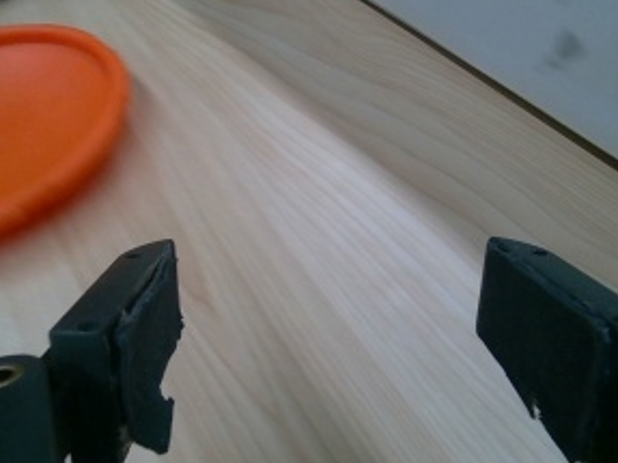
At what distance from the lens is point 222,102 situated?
0.785 ft

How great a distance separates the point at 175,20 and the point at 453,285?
0.230m

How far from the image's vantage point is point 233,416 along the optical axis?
0.500 feet

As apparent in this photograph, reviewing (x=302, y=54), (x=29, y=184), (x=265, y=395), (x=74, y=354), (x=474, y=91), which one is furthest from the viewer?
(x=302, y=54)

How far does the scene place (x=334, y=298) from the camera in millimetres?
175

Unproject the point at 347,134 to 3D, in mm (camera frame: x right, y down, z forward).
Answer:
(18, -46, 222)

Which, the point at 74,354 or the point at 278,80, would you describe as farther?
the point at 278,80

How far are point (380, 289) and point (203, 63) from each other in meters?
0.165

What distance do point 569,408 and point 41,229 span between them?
0.671 ft

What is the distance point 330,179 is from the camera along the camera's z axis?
0.679 ft

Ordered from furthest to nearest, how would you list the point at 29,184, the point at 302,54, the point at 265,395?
1. the point at 302,54
2. the point at 29,184
3. the point at 265,395

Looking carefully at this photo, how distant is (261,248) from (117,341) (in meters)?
0.123

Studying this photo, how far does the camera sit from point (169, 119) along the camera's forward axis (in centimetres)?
23.5

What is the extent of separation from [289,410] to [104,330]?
0.102 meters

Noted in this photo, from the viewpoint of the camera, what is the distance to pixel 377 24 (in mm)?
272

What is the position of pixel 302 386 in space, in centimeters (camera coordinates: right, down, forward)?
(-0.2, 5.2, 15.7)

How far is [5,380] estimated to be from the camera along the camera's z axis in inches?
2.55

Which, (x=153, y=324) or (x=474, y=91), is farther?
(x=474, y=91)

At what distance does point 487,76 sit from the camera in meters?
0.236

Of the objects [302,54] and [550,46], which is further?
[302,54]

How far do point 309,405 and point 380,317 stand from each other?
40 mm

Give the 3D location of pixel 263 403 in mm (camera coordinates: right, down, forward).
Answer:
(-15, 57, 154)

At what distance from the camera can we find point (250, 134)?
0.225 m
